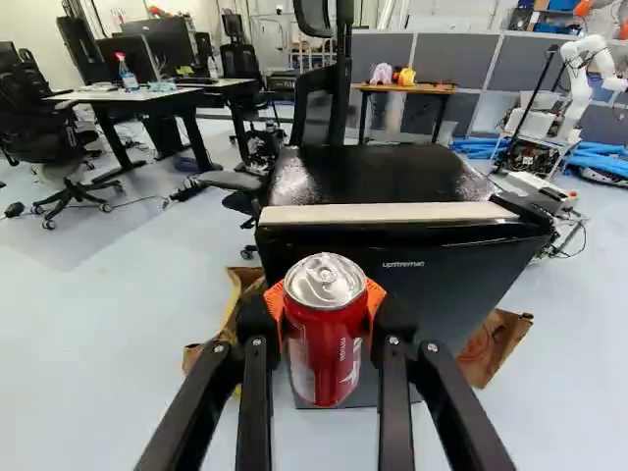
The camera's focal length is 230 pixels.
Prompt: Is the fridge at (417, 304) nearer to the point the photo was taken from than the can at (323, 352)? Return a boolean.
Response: False

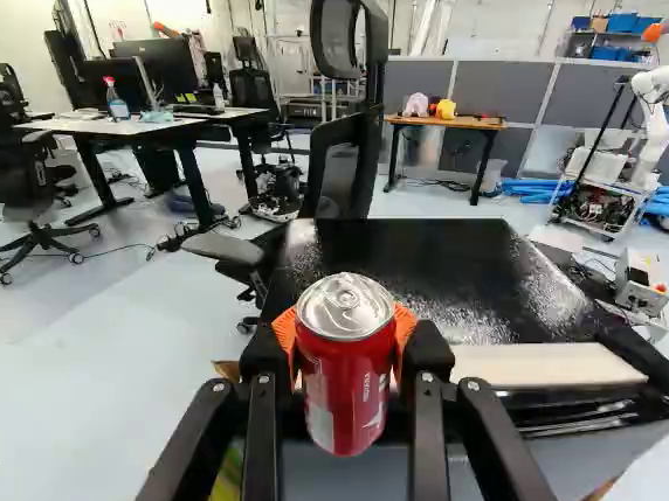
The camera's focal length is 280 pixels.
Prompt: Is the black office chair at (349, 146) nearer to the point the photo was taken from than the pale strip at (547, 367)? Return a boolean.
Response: False

